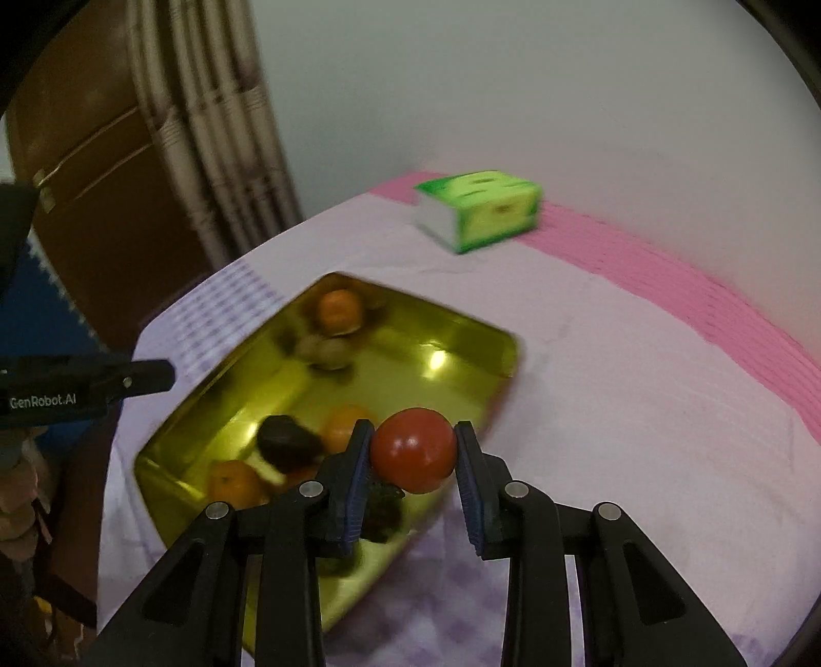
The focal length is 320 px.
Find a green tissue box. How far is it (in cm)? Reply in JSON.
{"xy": [468, 212], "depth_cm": 31.1}
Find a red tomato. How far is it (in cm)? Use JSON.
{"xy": [414, 443], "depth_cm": 9.9}
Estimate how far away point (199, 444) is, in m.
0.199
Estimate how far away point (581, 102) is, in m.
0.283
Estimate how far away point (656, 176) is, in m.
0.274
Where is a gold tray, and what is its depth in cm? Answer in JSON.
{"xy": [420, 353], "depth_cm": 24.9}
